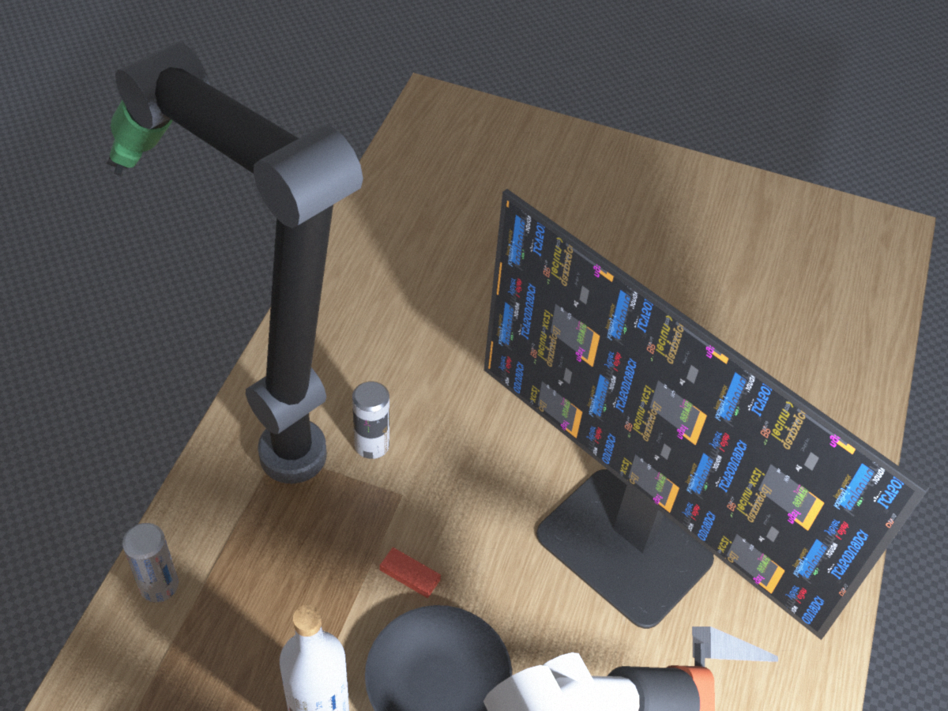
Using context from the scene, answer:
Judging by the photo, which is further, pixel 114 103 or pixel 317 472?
pixel 114 103

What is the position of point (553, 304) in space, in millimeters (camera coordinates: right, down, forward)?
(99, -64, 1460)

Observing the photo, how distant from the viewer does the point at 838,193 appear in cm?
217.1

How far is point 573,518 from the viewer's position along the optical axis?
5.601ft

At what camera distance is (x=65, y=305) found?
3.093 meters

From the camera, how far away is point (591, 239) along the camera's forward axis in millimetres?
2063

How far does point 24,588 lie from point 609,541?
1.525 m

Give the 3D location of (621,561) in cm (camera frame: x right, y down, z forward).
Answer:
(21.0, 29.4, 166.9)

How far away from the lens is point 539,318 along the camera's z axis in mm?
1501

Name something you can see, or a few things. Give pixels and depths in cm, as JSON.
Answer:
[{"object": "bottle", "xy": [314, 666], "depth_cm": 132.7}, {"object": "monitor", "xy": [680, 442], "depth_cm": 143.3}]

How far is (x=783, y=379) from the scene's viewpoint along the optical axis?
74.71 inches

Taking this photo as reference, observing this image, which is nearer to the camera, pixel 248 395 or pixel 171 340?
pixel 248 395

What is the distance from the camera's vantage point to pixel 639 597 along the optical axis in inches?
64.43

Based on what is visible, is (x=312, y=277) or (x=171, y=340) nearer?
(x=312, y=277)

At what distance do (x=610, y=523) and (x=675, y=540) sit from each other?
9.6 centimetres

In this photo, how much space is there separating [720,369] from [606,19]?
9.591 feet

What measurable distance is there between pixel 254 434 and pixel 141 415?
122.4 centimetres

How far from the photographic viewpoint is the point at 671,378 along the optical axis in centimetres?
137.2
